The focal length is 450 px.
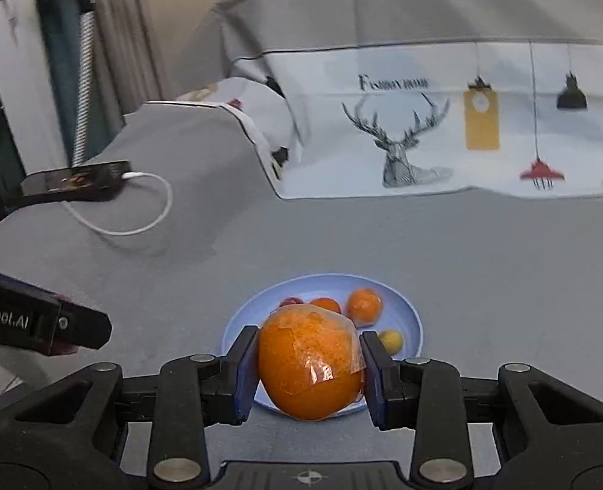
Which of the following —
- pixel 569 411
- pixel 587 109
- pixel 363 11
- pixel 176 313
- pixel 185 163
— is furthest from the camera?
pixel 363 11

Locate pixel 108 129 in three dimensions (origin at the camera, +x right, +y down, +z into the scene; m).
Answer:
(-0.476, -0.281, 1.016)

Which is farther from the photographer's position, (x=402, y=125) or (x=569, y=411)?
(x=402, y=125)

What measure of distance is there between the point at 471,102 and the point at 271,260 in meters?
0.44

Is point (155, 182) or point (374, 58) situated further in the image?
point (374, 58)

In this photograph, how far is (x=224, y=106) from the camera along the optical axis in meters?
0.68

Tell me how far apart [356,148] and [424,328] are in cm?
42.1

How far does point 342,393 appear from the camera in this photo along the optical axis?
11.7cm

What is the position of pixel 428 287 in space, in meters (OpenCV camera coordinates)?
(0.146, 0.050, 0.507)

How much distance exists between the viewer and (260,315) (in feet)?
1.60

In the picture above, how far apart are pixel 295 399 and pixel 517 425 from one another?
0.201 feet

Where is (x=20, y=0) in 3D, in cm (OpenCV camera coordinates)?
(-71.9, -61.3, 86.2)

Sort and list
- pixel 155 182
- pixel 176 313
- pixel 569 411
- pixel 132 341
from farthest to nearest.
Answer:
pixel 155 182
pixel 176 313
pixel 132 341
pixel 569 411

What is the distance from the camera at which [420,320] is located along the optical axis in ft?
1.42

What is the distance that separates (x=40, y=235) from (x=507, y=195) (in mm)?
635

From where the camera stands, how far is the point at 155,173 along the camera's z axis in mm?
530

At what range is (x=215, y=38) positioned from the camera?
864mm

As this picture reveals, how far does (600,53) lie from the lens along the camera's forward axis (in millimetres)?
581

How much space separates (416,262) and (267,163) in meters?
0.31

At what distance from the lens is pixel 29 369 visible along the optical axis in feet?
1.10

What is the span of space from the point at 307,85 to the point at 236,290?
1.403ft

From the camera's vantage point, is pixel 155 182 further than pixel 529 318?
Yes

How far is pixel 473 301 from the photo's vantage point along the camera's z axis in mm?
474
